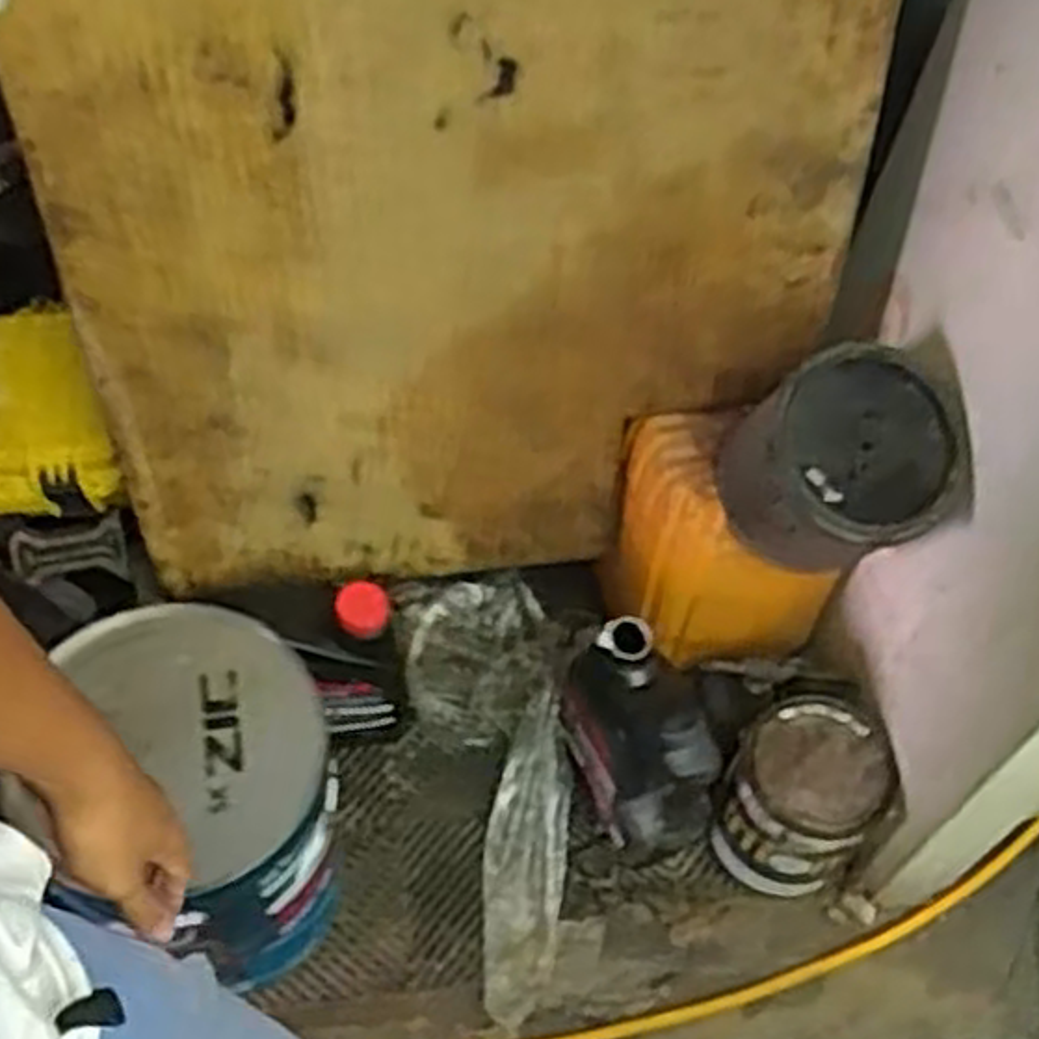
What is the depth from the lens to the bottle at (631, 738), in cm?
142.6
